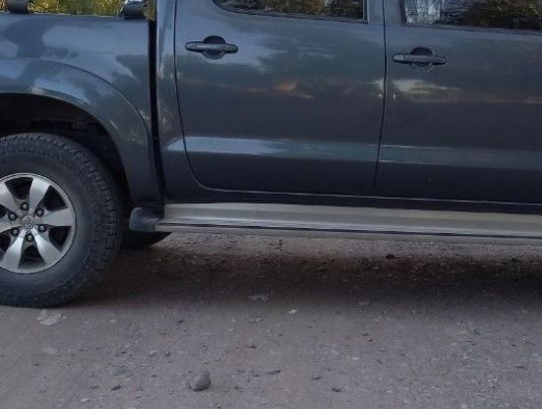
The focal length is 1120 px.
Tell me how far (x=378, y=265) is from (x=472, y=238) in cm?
171

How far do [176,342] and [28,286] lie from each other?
1.00 m

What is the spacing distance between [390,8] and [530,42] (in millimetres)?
756

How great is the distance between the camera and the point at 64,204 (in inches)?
234

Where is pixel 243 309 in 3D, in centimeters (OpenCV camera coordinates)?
(-15, 56, 610)

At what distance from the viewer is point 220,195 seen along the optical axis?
19.6 ft

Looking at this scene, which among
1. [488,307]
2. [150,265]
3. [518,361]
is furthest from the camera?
[150,265]

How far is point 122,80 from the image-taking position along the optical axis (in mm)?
5841

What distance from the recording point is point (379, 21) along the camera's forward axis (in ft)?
19.0

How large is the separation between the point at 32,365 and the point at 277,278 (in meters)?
2.16

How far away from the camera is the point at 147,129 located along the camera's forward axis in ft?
19.2

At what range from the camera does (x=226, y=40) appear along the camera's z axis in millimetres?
5814

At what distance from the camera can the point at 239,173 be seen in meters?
5.89

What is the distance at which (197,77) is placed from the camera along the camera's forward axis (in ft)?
19.1

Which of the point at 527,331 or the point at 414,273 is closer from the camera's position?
the point at 527,331

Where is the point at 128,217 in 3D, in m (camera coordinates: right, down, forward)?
(-0.81, 0.07, 6.39)

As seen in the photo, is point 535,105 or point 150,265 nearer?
point 535,105

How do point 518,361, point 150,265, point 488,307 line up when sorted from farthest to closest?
point 150,265 > point 488,307 > point 518,361

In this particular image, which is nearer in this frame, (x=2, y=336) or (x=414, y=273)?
(x=2, y=336)

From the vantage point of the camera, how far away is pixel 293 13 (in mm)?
5891

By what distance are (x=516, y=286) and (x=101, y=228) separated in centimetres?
253

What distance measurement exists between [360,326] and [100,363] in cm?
135

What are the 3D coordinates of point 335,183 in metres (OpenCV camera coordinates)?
(0.34, -0.11, 5.84)
